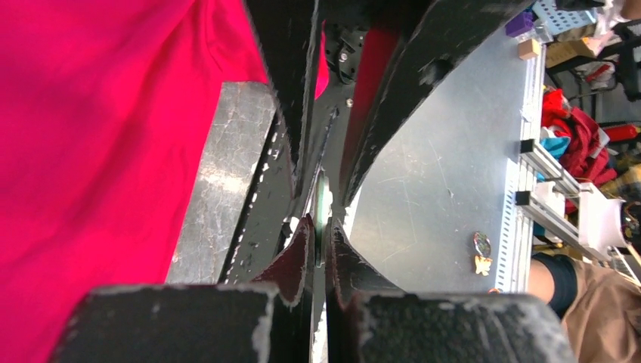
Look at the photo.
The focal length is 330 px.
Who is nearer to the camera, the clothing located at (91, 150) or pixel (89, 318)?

pixel (89, 318)

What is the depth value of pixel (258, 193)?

326 millimetres

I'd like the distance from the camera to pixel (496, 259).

570 millimetres

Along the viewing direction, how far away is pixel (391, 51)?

97 millimetres

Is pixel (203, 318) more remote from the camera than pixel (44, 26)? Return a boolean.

false

